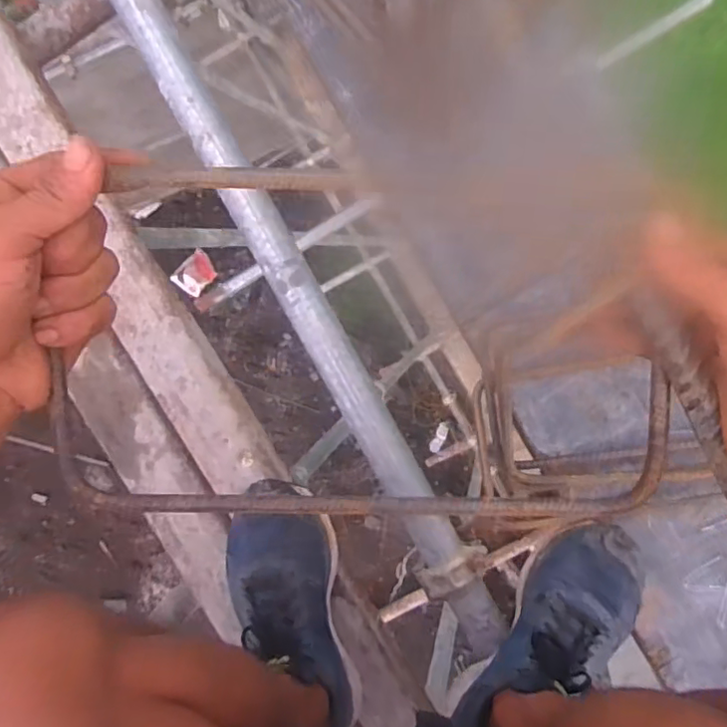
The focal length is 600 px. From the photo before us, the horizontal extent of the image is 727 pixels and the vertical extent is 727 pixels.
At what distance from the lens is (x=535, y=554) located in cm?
66.1

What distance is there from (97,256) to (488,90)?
526mm

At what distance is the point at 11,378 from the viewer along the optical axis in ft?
0.893

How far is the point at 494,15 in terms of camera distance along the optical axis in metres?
0.631

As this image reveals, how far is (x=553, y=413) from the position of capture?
0.650 metres

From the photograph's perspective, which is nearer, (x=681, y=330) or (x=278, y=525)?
(x=681, y=330)

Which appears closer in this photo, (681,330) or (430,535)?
(681,330)

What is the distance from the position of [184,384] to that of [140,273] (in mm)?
133

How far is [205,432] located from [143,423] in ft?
0.238

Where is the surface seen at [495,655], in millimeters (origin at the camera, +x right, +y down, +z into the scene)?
(142, 314, 636)

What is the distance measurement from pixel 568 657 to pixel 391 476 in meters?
0.247

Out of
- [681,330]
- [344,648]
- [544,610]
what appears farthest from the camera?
[344,648]

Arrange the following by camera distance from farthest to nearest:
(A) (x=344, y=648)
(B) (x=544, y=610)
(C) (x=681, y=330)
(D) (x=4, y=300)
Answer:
(A) (x=344, y=648) > (B) (x=544, y=610) > (C) (x=681, y=330) > (D) (x=4, y=300)

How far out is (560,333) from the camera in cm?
63.7

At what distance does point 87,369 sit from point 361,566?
40.0 centimetres

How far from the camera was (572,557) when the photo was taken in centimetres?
61.9

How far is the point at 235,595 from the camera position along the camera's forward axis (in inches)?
25.30

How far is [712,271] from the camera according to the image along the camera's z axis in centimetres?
25.8

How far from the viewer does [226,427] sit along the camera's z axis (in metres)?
0.682

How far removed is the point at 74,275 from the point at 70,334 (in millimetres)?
28

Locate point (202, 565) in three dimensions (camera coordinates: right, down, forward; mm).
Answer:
(-188, 235, 695)

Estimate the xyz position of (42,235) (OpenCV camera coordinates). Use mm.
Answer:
(-139, -55, 260)

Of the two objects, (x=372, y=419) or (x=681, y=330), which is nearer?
(x=681, y=330)
